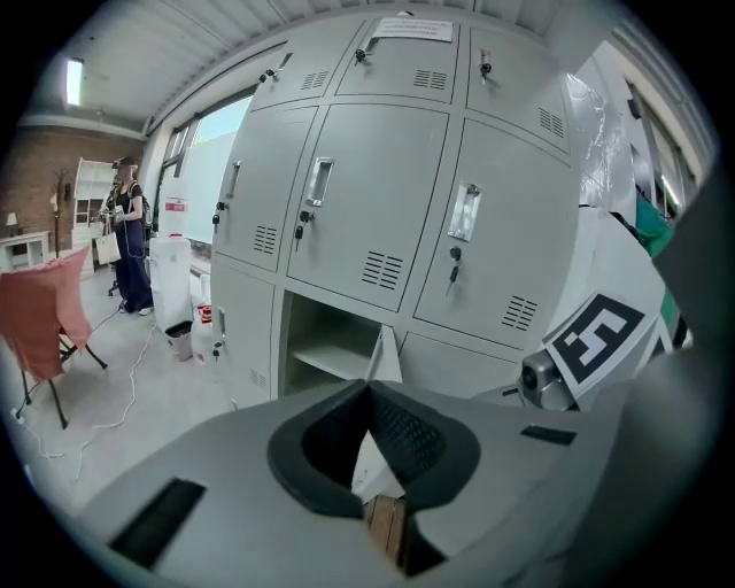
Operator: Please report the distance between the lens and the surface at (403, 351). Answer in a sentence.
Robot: From where the picture was taken, the surface at (403, 351) is about 13.5in away.
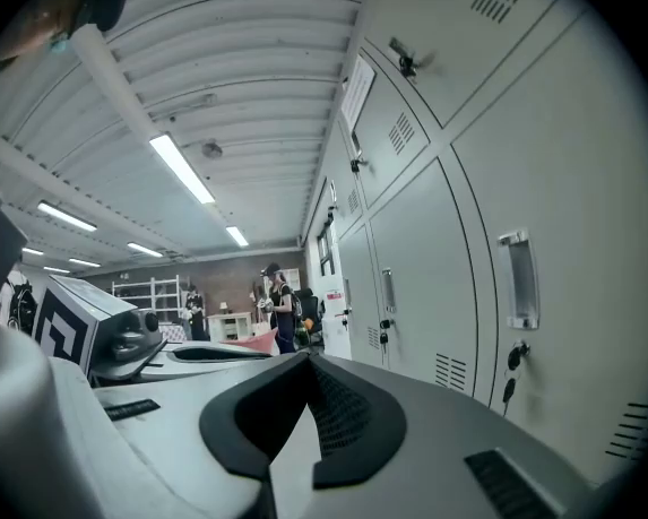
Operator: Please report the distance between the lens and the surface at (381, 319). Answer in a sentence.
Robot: From where the picture was taken, the surface at (381, 319) is about 17.7in away.
